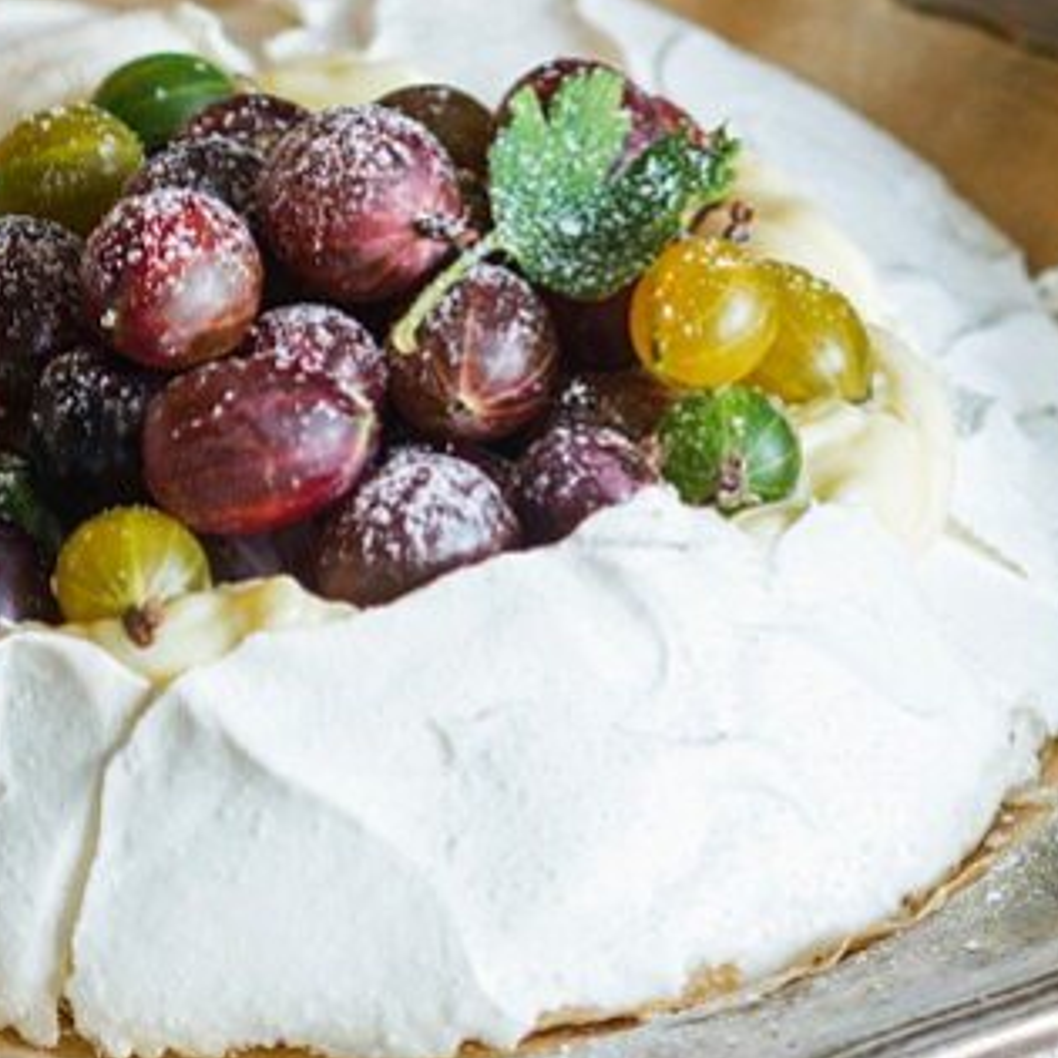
How far away from the viewer does the pavlova sit?
[A] 26.8 in [B] 40.2 in [C] 17.8 in [D] 11.9 in
Answer: A
Estimate depth: the mint leaf.
[A] 3.2 in [B] 27.7 in [C] 13.5 in [D] 6.5 in
Answer: B
Can you measure the pavlova seen at (327, 525) to the mint leaf seen at (592, 186)?
[A] 2.1 in [B] 3.6 in
Answer: A
What's the depth of the point at (122, 562) in this frame?
[A] 13.0 in [B] 26.4 in
Answer: B
Depth reading at the point at (414, 703)?
[A] 54.9 in [B] 26.1 in [C] 12.4 in
Answer: B
Find the depth of the point at (811, 932).
[A] 53.8 in [B] 26.4 in [C] 13.0 in [D] 109.7 in
Answer: B
Looking at this photo, what's the depth of the point at (317, 730)?
[A] 26.0 in [B] 12.0 in [C] 2.6 in [D] 5.6 in
Answer: A
